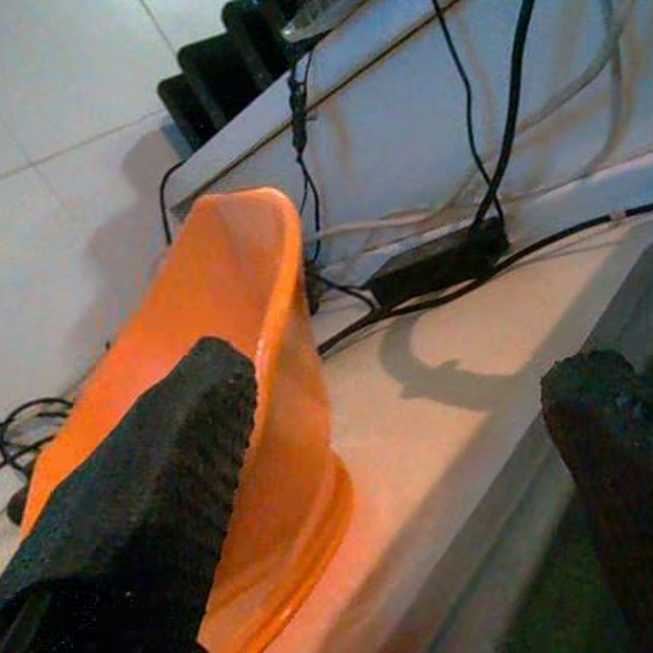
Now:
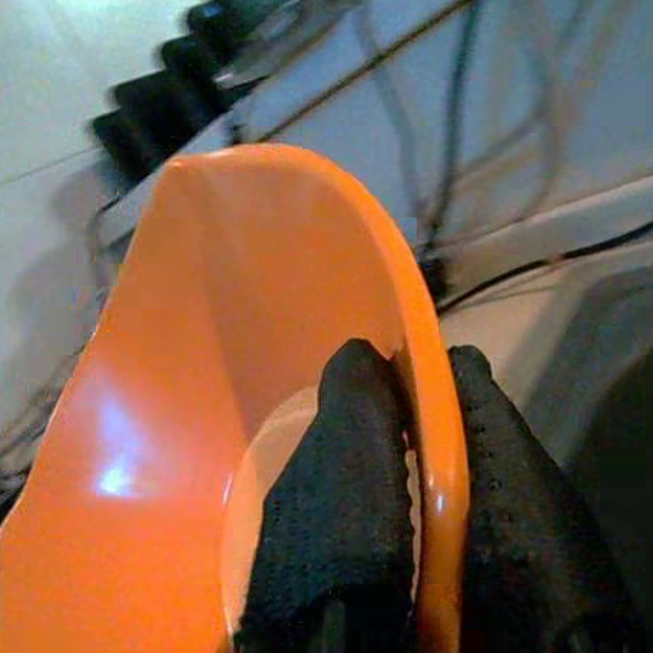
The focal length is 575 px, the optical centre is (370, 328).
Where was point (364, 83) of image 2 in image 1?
[428, 34]
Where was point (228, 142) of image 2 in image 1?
[291, 99]
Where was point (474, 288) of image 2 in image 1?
[534, 245]
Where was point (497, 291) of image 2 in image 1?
[558, 248]
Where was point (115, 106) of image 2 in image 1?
[182, 68]
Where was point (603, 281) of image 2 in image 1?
out of view
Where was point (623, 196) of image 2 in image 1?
out of view
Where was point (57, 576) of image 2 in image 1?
hidden
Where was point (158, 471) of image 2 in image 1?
hidden
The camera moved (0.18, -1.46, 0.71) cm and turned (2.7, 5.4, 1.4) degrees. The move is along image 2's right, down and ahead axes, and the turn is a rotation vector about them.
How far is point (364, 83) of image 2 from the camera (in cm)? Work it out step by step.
In image 1: (428, 34)
Lens distortion: small
With the camera's turn undone = (428, 34) rotated by (-2.7, -5.4, -1.4) degrees = (366, 68)
Disparity in y = 68 - 83 = -15 px
Pixels from centre = 68 - 328 = -260 px
Depth = (focal length * move down - pixels from centre * move ahead) / disparity = (575 * (-1.46) - (-260) * 0.71) / (-15) = (-839.5 - (-184.6)) / (-15) = -654.9 / (-15) = 43.7 cm
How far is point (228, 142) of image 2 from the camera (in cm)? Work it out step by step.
In image 1: (291, 99)
Lens distortion: small
With the camera's turn undone = (291, 99) rotated by (-2.7, -5.4, -1.4) degrees = (231, 129)
Disparity in y = 129 - 142 = -13 px
Pixels from centre = 129 - 328 = -199 px
Depth = (focal length * move down - pixels from centre * move ahead) / disparity = (575 * (-1.46) - (-199) * 0.71) / (-13) = (-839.5 - (-141.29)) / (-13) = -698.21 / (-13) = 53.7 cm
